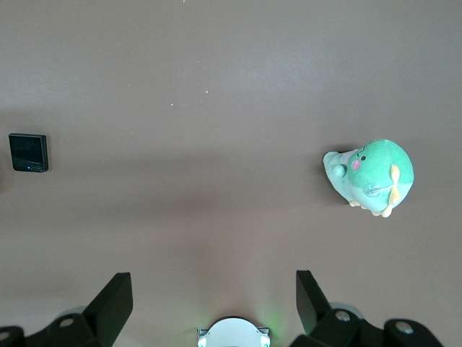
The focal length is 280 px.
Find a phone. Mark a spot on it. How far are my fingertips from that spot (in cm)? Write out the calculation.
Where the fingertips would meet: pixel (214, 276), depth ≈ 16.4 cm
Phone: pixel (29, 153), depth ≈ 61.2 cm
Ahead = object depth - fingertip depth = 61.2 - 16.4 = 44.8 cm
Right of the fingertips ≈ -43.8 cm
Down from the fingertips ≈ -10.6 cm
Total distance = √(ahead² + right² + down²) = √(44.8² + (-43.8)² + (-10.6)²) = 63.5 cm
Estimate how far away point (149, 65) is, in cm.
57.8
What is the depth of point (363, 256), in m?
0.675
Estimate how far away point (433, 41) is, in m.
0.556
